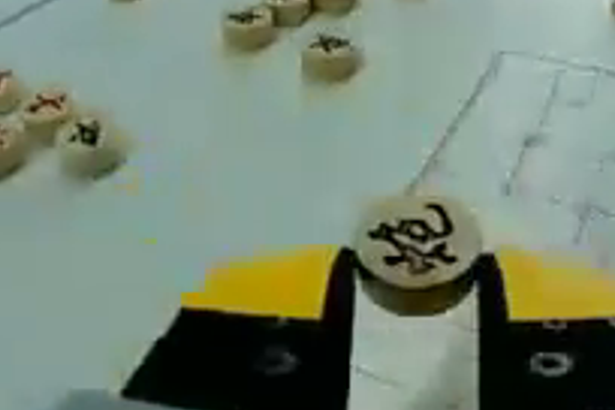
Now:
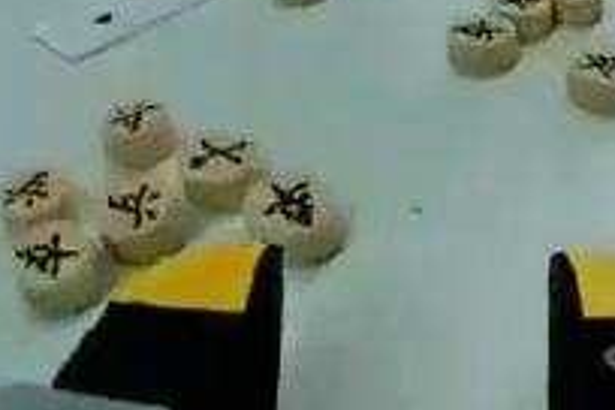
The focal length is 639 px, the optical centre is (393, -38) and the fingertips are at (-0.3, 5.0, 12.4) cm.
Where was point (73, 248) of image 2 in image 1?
out of view
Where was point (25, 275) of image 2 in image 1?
out of view
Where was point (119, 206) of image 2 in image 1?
out of view
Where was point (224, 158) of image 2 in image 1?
[51, 106]
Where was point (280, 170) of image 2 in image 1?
[84, 112]
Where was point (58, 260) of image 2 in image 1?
out of view
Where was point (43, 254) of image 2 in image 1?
out of view
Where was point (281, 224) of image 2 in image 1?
[79, 146]
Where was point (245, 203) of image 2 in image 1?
[58, 134]
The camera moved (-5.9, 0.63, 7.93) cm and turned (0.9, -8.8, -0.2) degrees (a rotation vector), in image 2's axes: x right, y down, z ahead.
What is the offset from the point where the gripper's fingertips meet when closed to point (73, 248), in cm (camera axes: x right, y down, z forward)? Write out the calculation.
In image 1: out of view, so can't triangulate
Depth by eye ≈ 14.3 cm
Right of the camera ≈ -8.6 cm
Down from the camera ≈ 7.7 cm
From the fingertips = (right, down, depth) - fingertips = (-8.6, 7.7, 14.3) - (-0.3, 5.0, 12.4) = (-8.3, 2.7, 1.9) cm
Is that point where the fingertips would close? no
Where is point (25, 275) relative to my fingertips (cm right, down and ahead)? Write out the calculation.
In image 1: out of view, so can't triangulate
Depth by eye ≈ 13.3 cm
Right of the camera ≈ -9.7 cm
Down from the camera ≈ 8.3 cm
From the fingertips = (right, down, depth) - fingertips = (-9.7, 8.3, 13.3) - (-0.3, 5.0, 12.4) = (-9.4, 3.3, 0.9) cm
Is that point where the fingertips would close? no
